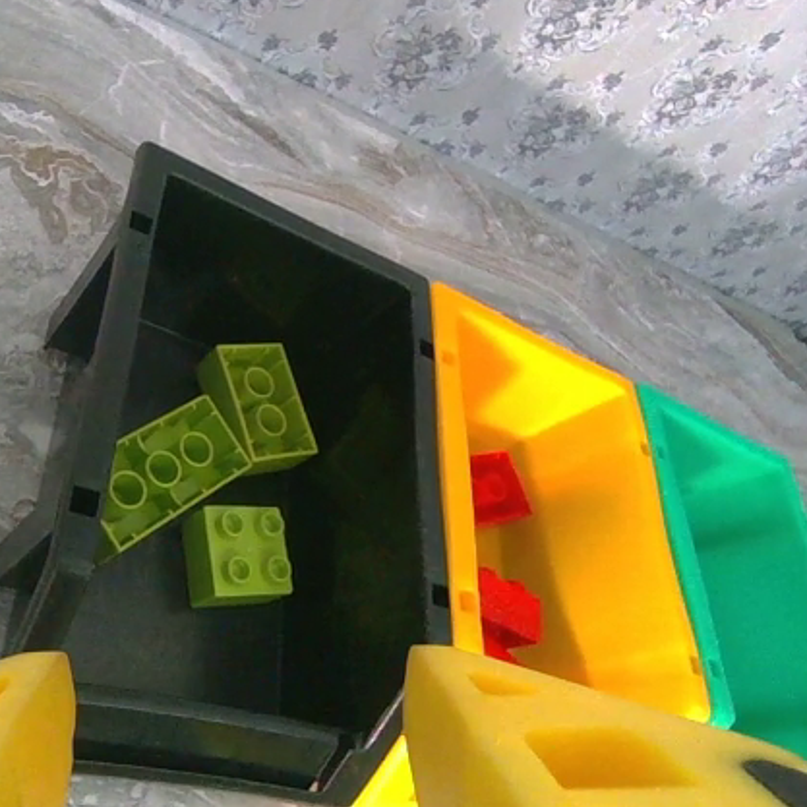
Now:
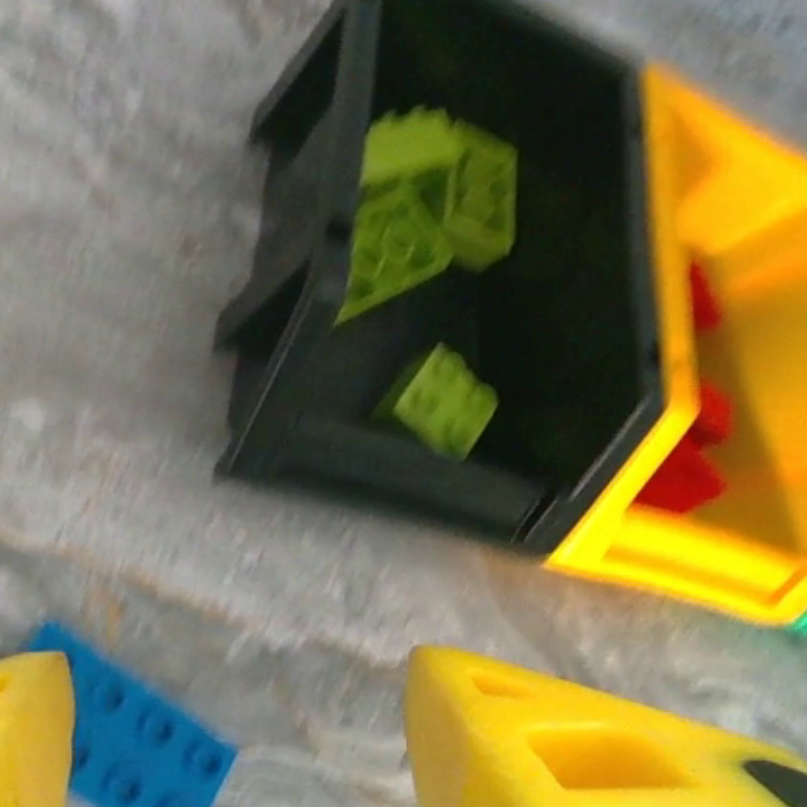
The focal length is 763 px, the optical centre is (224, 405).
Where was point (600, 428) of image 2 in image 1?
[392, 671]
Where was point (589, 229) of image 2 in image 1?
[382, 447]
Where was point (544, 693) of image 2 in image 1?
on the gripper
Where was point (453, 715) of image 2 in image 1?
on the gripper
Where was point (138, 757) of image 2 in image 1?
out of view
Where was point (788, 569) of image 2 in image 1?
hidden
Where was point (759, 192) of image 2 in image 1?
[553, 391]
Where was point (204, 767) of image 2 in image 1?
out of view
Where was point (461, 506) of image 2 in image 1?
[251, 762]
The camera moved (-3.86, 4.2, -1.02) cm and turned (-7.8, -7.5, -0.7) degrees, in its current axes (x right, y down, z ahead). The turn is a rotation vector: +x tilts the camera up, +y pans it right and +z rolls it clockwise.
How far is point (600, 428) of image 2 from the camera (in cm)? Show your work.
In image 1: (392, 671)
Lens distortion: small
Corrected for the turn = (392, 671) rotated by (7.8, 7.5, 0.7) degrees = (489, 569)
Disparity in y = 569 − 428 = 141 px
Pixels from centre = 569 − 405 = 164 px
Depth = (focal length × move down − pixels from centre × move ahead) / disparity = (763 × 4.2 − 164 × (-1.02)) / 141 = (3204.6 − (-167.28)) / 141 = 3371.88 / 141 = 23.9 cm
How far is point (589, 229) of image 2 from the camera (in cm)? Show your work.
In image 1: (382, 447)
Lens distortion: small
Corrected for the turn = (382, 447) rotated by (7.8, 7.5, 0.7) degrees = (490, 345)
Disparity in y = 345 − 229 = 116 px
Pixels from centre = 345 − 405 = -60 px
Depth = (focal length × move down − pixels from centre × move ahead) / disparity = (763 × 4.2 − (-60) × (-1.02)) / 116 = (3204.6 − 61.2) / 116 = 3143.4 / 116 = 27.1 cm
